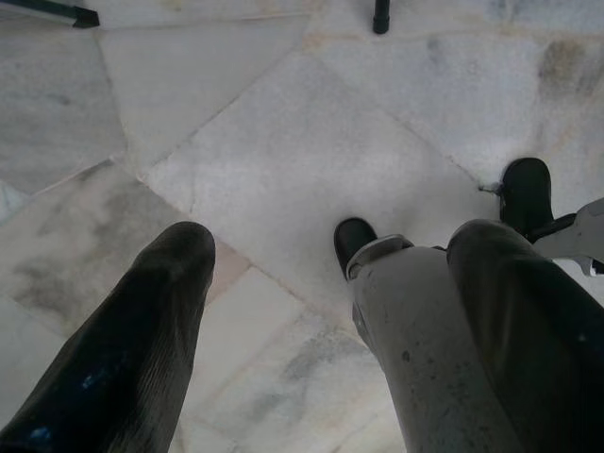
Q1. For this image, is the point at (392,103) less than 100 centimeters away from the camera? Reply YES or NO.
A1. YES

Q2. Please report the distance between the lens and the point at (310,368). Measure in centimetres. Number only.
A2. 62.5

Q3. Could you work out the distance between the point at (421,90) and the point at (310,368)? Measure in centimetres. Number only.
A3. 47.4

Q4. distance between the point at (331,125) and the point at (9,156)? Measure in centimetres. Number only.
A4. 50.9

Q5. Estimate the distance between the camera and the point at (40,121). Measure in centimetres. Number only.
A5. 58.8

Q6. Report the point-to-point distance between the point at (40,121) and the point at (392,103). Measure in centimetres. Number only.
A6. 54.8

